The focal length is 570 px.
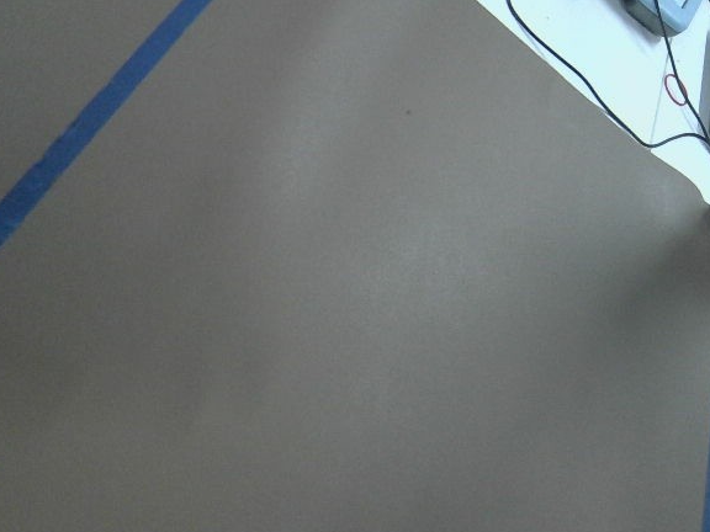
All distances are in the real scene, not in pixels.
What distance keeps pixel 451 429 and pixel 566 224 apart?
0.520ft

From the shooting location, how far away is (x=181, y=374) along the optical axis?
222 mm

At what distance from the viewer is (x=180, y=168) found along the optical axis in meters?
0.248

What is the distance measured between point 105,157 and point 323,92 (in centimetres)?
11.6

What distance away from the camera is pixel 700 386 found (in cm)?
37.6

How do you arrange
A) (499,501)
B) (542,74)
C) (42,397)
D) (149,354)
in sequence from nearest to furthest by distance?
(42,397) → (149,354) → (499,501) → (542,74)

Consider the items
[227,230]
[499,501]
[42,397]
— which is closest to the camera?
[42,397]

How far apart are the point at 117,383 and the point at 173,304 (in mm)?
37

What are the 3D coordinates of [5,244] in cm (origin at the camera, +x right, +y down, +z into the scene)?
(-12.8, -0.8, 20.6)

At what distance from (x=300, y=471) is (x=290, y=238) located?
10.2cm

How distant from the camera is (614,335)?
1.148 feet

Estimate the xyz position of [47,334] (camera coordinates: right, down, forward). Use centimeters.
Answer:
(-11.1, 2.5, 20.4)

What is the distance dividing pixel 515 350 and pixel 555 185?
11.8 centimetres

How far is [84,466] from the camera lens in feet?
0.647

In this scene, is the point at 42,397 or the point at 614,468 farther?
the point at 614,468

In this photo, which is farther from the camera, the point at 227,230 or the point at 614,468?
the point at 614,468

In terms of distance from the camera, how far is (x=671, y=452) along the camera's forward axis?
1.125ft

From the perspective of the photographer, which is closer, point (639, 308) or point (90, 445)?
point (90, 445)

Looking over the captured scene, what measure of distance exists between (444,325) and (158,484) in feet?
0.501

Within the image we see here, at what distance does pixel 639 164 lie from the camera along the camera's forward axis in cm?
41.6

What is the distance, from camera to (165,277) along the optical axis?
23.1 centimetres

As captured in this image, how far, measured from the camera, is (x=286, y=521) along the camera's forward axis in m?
0.224

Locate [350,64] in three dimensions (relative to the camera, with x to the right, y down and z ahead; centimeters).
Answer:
(-0.2, -10.9, 31.3)
